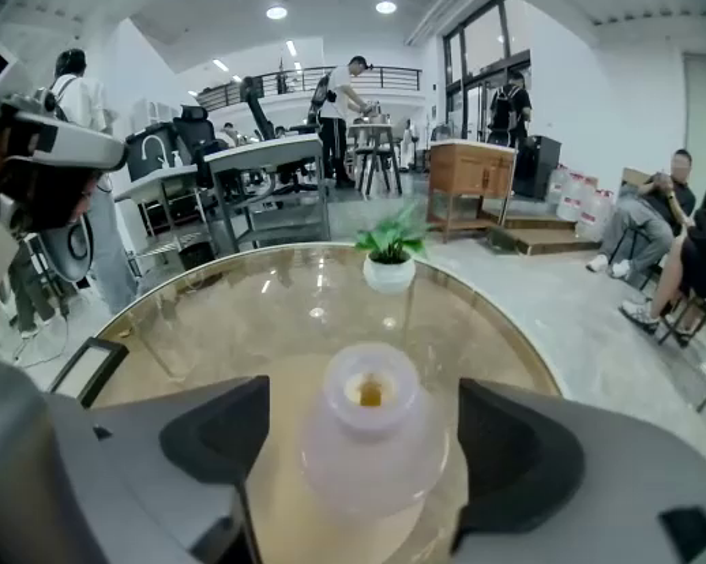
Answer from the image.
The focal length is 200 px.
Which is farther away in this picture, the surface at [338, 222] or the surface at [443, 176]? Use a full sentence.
Between the surface at [338, 222] and the surface at [443, 176], the object deeper in the scene is the surface at [338, 222].
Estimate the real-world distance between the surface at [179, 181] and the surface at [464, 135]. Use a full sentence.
In the real scene, the surface at [179, 181] and the surface at [464, 135] are separated by 6.11 m, point to point.
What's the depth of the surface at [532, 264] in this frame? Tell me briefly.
The camera depth at the surface at [532, 264] is 1.16 m.
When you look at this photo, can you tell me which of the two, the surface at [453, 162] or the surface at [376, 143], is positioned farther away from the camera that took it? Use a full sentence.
Given the surface at [453, 162] and the surface at [376, 143], the farther one from the lens is the surface at [376, 143].
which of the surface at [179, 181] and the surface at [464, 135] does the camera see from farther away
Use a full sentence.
For the surface at [179, 181] versus the surface at [464, 135], the deeper object is the surface at [464, 135].
